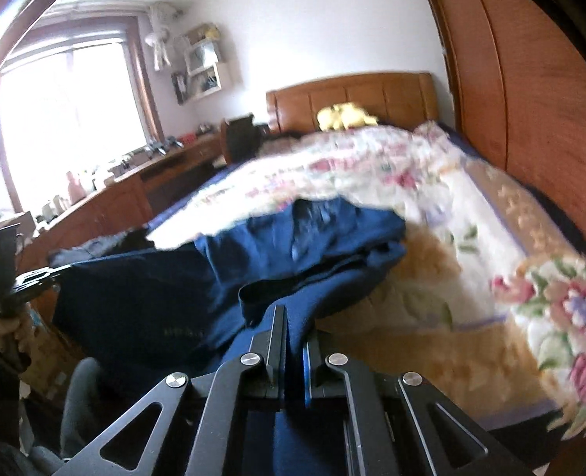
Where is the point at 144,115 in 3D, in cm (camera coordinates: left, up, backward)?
(132.3, 111.7, -165.9)

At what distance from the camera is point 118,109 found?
1.440 m

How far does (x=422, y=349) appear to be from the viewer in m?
0.236

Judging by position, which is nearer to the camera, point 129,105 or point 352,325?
point 352,325

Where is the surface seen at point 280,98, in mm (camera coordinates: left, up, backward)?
(102, 1203, -1825)

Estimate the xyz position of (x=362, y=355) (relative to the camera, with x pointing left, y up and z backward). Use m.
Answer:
(-0.084, -0.140, -0.257)

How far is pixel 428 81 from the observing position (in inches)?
52.55

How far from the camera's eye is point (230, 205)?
86.0cm

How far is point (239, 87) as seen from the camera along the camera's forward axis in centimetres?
192.9

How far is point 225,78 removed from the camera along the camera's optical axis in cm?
180.6

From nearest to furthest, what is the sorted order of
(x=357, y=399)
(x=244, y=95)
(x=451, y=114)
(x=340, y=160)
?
(x=357, y=399)
(x=340, y=160)
(x=451, y=114)
(x=244, y=95)

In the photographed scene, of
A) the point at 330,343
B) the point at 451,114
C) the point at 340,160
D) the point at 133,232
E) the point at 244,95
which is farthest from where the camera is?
the point at 244,95

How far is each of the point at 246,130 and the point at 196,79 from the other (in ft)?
3.031

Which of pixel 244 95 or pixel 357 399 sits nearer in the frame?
pixel 357 399

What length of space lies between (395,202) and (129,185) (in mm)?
1417

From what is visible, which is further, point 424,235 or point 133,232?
point 133,232

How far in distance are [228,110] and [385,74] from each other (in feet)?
4.847

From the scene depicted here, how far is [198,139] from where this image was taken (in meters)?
1.956

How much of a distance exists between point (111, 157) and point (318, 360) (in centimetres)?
215.5

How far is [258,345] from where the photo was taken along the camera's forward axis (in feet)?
0.283

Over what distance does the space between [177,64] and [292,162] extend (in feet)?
5.888

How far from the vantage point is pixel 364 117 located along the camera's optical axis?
149.8 centimetres

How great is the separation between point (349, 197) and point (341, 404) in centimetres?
67.0
